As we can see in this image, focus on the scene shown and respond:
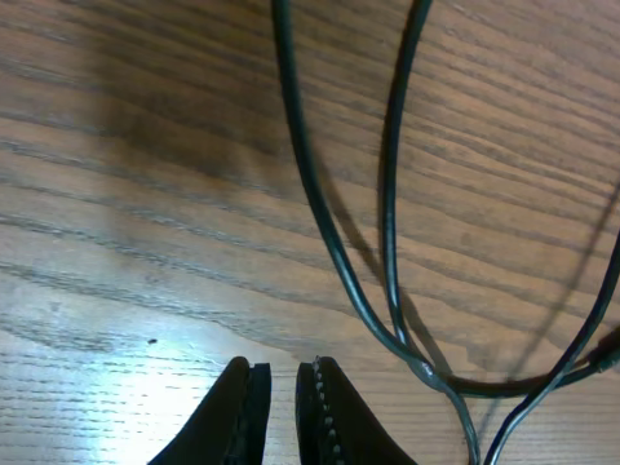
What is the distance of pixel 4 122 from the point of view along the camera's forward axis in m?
0.11

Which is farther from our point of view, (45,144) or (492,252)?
(492,252)

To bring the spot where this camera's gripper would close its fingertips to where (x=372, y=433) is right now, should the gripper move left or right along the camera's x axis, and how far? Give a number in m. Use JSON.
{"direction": "right", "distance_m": 0.016}

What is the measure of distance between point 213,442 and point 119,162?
9.2cm

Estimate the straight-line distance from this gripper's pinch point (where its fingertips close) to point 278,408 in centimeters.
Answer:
7.6

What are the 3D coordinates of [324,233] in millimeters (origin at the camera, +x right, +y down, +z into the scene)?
(5, 0, 149)

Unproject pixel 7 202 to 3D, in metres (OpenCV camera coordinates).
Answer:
(-0.087, -0.009, 0.115)

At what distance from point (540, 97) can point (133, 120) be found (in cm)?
15.0

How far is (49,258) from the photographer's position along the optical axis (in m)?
0.12

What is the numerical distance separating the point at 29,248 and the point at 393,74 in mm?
129

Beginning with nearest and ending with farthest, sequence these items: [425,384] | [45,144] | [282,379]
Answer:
[45,144], [282,379], [425,384]

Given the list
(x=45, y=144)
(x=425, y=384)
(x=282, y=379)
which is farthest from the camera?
(x=425, y=384)

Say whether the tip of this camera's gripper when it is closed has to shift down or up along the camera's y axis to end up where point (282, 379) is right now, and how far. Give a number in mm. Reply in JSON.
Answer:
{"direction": "down", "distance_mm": 22}

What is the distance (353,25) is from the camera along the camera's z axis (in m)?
0.14

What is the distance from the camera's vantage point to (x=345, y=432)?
0.209 feet

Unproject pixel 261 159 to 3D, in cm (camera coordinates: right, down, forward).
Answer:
(-1.6, -2.4, 13.7)

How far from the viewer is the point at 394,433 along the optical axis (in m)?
0.18

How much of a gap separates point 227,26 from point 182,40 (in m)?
0.01

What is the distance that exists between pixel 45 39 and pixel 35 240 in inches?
2.25

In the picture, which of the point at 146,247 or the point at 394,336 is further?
the point at 394,336

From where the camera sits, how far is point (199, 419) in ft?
0.21

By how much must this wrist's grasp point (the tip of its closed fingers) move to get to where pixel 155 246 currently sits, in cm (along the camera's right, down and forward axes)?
(-4.3, -2.9, 3.7)

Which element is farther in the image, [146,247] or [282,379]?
[282,379]

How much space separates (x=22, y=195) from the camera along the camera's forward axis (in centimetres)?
11.6

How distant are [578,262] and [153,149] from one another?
18.7 centimetres

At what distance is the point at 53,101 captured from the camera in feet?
0.37

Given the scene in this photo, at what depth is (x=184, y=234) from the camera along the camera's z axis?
13.4cm
